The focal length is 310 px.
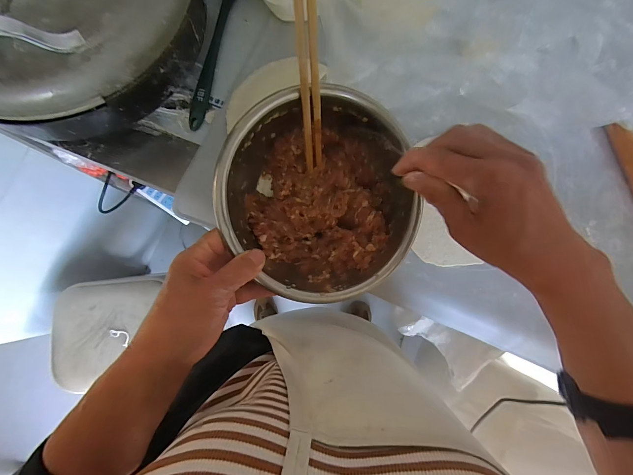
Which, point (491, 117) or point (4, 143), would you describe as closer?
point (491, 117)

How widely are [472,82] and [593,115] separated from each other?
0.155 meters

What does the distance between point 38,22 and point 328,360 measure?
0.443 m

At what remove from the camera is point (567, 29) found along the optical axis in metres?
0.388

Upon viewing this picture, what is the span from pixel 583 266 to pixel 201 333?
26.2cm

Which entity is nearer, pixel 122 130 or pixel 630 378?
pixel 630 378

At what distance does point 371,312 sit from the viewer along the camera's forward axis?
123.6cm

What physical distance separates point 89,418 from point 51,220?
777 mm

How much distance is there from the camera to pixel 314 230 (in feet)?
1.128

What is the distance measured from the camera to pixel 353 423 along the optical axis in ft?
0.676

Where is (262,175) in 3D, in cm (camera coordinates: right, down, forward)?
(-6.2, -7.1, 35.6)

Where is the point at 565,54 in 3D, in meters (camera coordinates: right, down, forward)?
(0.318, -0.233, 0.398)

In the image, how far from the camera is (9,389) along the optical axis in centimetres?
134.6

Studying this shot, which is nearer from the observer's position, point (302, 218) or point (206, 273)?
point (206, 273)

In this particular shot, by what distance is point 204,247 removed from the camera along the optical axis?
264 mm

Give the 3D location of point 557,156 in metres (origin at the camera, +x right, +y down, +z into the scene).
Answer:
(0.356, -0.119, 0.460)

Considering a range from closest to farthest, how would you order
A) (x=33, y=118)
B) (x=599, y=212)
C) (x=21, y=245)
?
(x=33, y=118) → (x=599, y=212) → (x=21, y=245)

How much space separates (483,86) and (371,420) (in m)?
0.434

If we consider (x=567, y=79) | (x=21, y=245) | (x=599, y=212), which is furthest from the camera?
(x=21, y=245)

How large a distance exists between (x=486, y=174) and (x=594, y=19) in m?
0.373

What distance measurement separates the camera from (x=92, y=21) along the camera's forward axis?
0.318 m

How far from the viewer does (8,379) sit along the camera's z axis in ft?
4.390

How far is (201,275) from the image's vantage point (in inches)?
10.05
